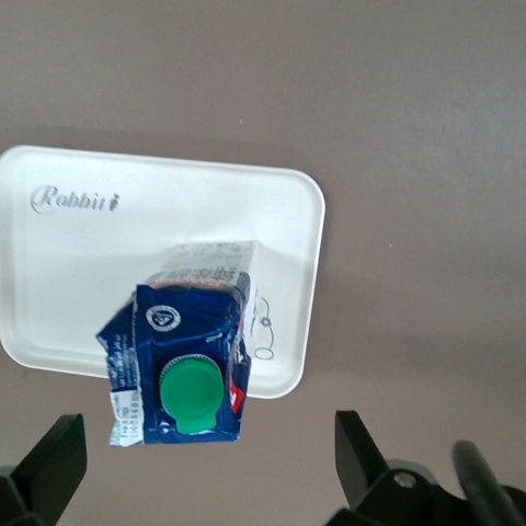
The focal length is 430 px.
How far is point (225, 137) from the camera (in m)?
0.38
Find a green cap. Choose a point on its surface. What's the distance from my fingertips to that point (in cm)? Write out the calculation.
Where the fingertips would meet: pixel (210, 419), depth ≈ 16.4 cm
Green cap: pixel (190, 378), depth ≈ 20.3 cm
Forward = object depth − fingertip depth = 20.3 − 16.4 = 3.9 cm
Right of the fingertips ≈ -1.2 cm
Down from the fingertips ≈ -0.5 cm
Straight-line distance = √(forward² + right² + down²) = √(3.9² + (-1.2)² + (-0.5)²) = 4.1 cm
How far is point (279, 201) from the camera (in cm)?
37.9
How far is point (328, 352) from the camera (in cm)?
41.0
